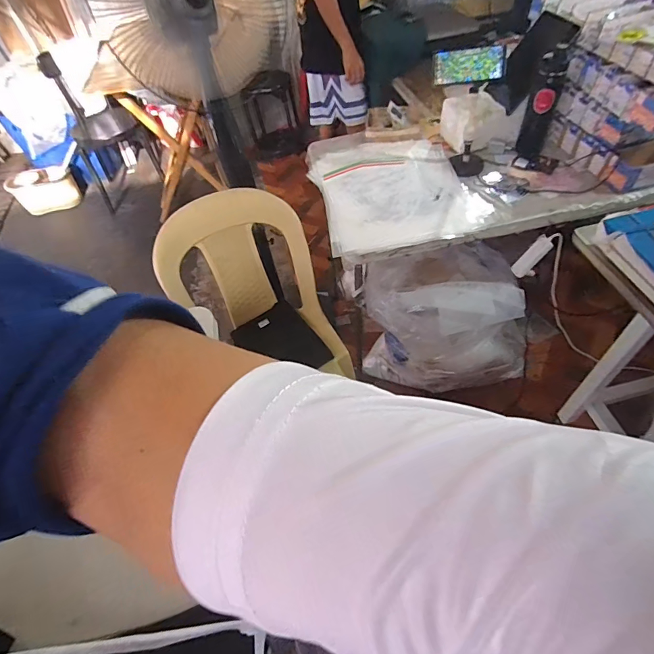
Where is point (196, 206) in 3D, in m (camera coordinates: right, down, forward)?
(-0.373, -0.344, 1.158)

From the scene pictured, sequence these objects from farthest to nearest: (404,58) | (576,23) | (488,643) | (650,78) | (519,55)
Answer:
(404,58), (519,55), (576,23), (650,78), (488,643)

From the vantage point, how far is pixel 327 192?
3.964 feet

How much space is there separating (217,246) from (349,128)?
1178 millimetres

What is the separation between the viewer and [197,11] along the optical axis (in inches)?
35.55

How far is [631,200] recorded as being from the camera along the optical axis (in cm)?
112.6

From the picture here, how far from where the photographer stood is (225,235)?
4.014ft

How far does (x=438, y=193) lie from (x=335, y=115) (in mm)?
1090

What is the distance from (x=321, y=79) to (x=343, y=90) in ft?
0.376

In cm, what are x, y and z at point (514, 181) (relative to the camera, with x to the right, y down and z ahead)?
(55.3, -43.0, 119.7)

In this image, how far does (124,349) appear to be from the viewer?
0.126 m

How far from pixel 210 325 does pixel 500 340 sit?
1.027 metres

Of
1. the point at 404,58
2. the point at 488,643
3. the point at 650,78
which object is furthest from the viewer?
the point at 404,58

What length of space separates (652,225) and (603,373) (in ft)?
2.187

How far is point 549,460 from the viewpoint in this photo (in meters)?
0.111

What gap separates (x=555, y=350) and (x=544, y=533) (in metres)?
1.916

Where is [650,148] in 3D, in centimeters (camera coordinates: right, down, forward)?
(92.9, -51.1, 116.3)

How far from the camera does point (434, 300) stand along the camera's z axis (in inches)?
47.73

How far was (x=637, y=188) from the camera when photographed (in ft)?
3.622

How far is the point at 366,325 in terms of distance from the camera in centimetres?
187.4

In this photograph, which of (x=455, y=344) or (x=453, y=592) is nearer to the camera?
(x=453, y=592)

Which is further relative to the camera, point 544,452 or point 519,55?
point 519,55

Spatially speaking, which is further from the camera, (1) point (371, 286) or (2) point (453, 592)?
(1) point (371, 286)
